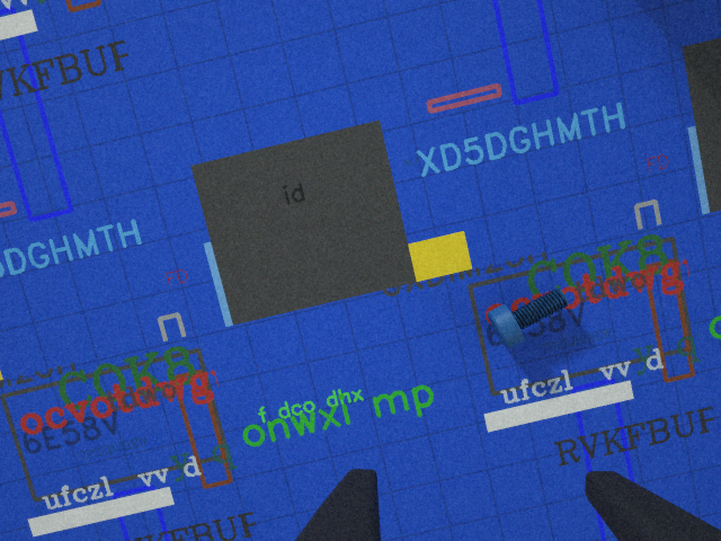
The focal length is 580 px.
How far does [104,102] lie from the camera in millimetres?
210

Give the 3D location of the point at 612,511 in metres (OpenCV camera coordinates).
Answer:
(0.049, 0.047, 0.113)

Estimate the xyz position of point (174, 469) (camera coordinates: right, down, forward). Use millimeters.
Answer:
(-72, 77, 226)

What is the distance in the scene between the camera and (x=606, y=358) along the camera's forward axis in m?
0.222

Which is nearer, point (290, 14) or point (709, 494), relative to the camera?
point (290, 14)

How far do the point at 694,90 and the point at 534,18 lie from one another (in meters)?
0.064

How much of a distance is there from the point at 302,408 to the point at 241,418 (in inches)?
0.93

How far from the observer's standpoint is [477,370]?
222 mm

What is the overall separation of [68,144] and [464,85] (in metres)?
0.145

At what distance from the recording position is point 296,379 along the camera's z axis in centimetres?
22.2

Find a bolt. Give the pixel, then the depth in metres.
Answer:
[524,317], 0.209 metres

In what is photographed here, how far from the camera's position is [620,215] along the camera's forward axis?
0.707ft

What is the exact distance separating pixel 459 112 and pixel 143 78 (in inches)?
4.48

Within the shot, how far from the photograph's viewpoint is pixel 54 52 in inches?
8.18

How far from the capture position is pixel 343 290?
21.8 centimetres

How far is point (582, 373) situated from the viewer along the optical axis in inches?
8.75

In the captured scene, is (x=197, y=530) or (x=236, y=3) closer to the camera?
(x=236, y=3)
